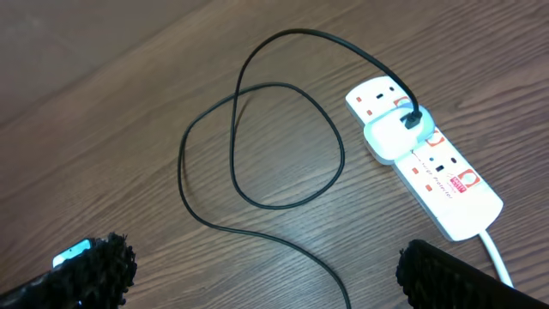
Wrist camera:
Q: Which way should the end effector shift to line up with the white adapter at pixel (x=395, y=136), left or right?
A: Right
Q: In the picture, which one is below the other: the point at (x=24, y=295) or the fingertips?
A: The point at (x=24, y=295)
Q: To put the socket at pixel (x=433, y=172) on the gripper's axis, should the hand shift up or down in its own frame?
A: Down
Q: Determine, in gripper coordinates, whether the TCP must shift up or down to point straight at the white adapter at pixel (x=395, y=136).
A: Down
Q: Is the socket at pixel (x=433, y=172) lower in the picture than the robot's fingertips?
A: No
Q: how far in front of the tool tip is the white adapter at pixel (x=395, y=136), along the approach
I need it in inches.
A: 8.0 in
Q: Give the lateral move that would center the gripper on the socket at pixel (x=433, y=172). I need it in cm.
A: 17.4 cm to the right
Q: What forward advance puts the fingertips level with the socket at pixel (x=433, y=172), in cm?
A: 19.4 cm
